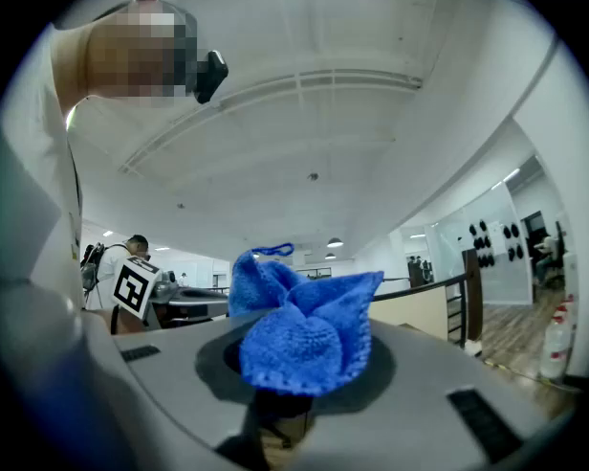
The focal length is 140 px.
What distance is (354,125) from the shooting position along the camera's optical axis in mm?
2094

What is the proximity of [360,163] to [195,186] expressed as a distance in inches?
155.26

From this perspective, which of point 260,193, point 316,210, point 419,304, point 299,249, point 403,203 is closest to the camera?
point 419,304

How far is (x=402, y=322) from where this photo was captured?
1.002 meters

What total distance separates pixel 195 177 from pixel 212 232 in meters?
2.046

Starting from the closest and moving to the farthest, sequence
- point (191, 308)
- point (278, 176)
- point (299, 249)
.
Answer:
point (191, 308), point (278, 176), point (299, 249)

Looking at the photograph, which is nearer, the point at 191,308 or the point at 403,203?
the point at 191,308

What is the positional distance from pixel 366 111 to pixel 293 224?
387.9 centimetres

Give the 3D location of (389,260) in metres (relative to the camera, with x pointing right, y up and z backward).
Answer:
(2.777, -0.751, -3.703)

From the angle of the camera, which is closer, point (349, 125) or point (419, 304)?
point (419, 304)

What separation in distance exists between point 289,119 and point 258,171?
129.3cm

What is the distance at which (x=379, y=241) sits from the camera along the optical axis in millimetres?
4290

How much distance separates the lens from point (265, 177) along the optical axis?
10.286 feet

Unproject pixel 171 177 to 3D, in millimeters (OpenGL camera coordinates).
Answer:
(-2878, 1337, -2654)

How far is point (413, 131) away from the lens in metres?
1.558

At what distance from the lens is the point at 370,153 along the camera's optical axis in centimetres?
262.9

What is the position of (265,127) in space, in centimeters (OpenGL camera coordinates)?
(-52.3, 187.4, -214.5)

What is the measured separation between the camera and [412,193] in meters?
2.015

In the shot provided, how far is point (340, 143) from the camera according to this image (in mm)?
2423

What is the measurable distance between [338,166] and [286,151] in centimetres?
123.7

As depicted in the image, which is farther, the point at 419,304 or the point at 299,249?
the point at 299,249

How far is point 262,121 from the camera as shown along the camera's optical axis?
2030 millimetres

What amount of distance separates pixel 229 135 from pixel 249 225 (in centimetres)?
305.1
